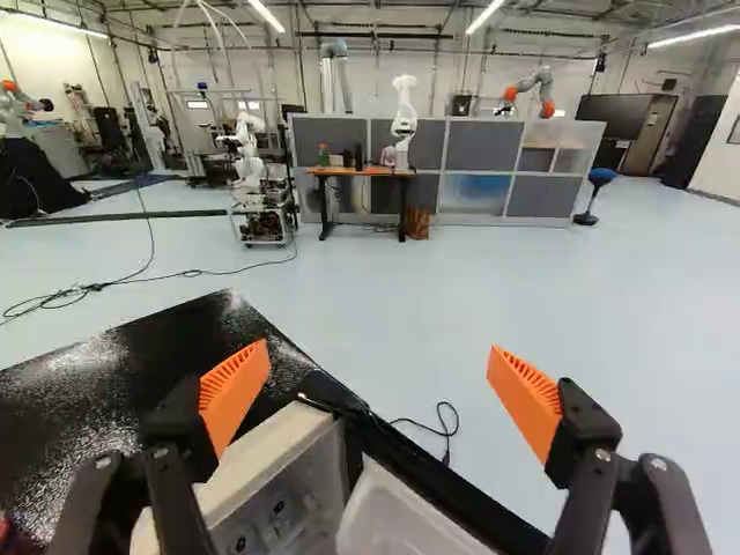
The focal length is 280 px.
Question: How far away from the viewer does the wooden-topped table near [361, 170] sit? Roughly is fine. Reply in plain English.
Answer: From where the picture was taken, the wooden-topped table near [361, 170] is about 2.8 meters away.

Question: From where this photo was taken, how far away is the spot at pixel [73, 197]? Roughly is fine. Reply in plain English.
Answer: The camera is separated from the spot at pixel [73, 197] by 4.0 meters.

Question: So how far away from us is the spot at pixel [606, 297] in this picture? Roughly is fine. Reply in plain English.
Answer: Relative to the camera, the spot at pixel [606, 297] sits at a depth of 2.2 meters.

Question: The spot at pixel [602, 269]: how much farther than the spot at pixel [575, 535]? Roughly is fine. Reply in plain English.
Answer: Along the optical axis, the spot at pixel [602, 269] is offset behind the spot at pixel [575, 535] by 2.5 meters.

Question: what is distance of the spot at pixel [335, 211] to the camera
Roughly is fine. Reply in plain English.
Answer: Seen from the camera, the spot at pixel [335, 211] lies at a depth of 3.5 meters.

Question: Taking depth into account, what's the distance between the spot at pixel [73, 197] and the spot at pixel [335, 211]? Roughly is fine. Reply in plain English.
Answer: The distance of the spot at pixel [73, 197] from the spot at pixel [335, 211] is about 4.0 meters.

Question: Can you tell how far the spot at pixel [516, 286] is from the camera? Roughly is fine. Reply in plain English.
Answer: Measured from the camera, the spot at pixel [516, 286] is 2.3 meters away.

